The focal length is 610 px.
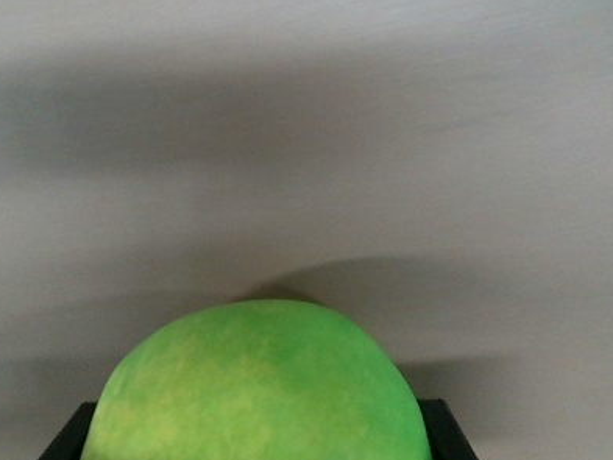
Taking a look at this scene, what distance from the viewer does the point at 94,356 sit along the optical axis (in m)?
0.167

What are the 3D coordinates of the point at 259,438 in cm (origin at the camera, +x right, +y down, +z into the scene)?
(-0.9, 3.9, 11.3)

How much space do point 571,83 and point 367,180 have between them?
54 millimetres

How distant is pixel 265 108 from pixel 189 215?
0.034 meters

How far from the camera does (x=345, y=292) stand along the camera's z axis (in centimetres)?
16.0

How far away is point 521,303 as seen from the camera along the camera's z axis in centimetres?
16.1

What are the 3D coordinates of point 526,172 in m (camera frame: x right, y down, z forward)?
(0.055, -0.014, 0.149)

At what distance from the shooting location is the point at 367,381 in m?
0.131

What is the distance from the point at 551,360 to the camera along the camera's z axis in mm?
167

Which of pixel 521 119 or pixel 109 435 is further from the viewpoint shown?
pixel 521 119

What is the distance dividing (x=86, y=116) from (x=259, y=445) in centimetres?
8.6

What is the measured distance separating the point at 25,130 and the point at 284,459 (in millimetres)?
98

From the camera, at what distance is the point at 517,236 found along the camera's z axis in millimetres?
155

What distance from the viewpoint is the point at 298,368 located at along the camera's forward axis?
0.415ft

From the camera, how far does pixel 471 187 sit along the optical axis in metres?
0.150

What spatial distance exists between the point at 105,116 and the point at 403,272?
84 mm

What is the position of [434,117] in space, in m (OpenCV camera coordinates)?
(0.031, -0.027, 0.144)

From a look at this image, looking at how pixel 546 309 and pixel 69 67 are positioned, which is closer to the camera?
pixel 69 67

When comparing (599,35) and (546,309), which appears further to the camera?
(546,309)

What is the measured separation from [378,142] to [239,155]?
3.4 centimetres

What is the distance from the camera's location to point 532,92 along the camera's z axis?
14.2 cm
